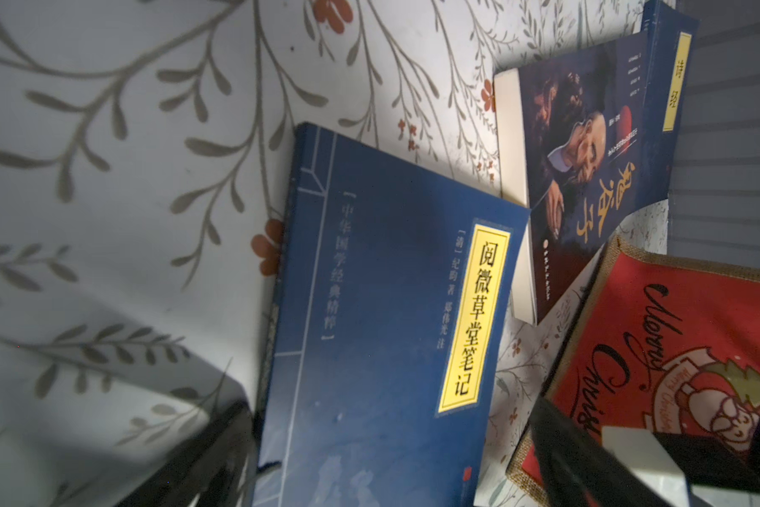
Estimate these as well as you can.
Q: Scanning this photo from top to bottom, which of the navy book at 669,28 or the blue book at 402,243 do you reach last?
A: the blue book
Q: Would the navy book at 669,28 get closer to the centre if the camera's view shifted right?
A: yes
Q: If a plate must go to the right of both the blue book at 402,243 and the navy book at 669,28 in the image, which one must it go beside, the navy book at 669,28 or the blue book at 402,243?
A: the navy book
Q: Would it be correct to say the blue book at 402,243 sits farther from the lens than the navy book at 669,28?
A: no
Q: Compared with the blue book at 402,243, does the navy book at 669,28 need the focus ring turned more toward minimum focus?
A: no
